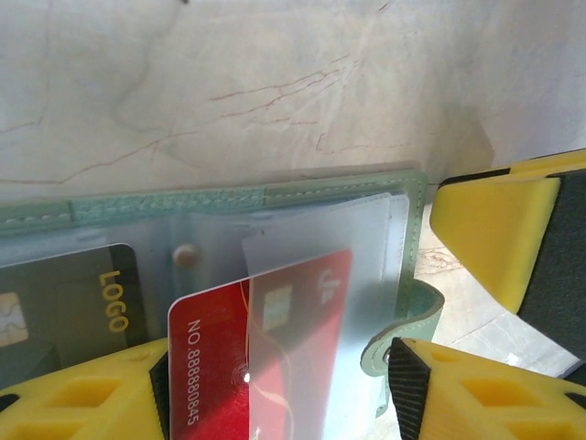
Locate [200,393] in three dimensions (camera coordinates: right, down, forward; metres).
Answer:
(-0.020, 0.039, 0.081)

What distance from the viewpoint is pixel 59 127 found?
0.232 ft

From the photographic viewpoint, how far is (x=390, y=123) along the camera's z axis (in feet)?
0.352

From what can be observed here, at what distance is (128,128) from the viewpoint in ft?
0.251

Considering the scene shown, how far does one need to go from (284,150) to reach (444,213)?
2.13 inches

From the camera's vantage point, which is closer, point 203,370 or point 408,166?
point 203,370

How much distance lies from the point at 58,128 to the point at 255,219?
0.045 metres

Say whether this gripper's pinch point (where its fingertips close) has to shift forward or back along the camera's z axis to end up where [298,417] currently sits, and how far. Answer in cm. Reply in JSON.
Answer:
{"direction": "forward", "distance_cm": 1.7}

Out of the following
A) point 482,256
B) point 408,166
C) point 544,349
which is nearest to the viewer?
point 482,256

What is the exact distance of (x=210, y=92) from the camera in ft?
0.267

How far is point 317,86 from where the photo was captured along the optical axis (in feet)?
0.305

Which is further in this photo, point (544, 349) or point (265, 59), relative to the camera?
point (544, 349)

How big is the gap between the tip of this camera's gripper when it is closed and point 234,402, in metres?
0.018

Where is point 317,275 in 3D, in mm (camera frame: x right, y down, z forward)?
(8, 15, 99)

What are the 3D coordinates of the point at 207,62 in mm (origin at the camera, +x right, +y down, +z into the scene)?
(-18, -35, 79)

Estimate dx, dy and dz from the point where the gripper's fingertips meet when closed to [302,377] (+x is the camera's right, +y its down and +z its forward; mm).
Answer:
(4, 11, 13)

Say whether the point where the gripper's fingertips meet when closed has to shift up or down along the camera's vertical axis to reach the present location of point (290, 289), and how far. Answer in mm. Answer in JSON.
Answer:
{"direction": "up", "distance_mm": 18}

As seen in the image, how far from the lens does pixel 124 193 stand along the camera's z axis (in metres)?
0.080

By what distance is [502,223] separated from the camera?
0.090 meters

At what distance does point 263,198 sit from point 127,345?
0.050 metres

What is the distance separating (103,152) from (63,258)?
0.024 metres

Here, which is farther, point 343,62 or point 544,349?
point 544,349

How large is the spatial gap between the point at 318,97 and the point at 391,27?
29 mm

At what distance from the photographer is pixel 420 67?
10.6 cm

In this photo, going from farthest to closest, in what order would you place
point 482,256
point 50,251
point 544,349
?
point 544,349
point 482,256
point 50,251

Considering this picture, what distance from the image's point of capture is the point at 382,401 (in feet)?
0.479

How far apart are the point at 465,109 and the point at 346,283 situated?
0.071 meters
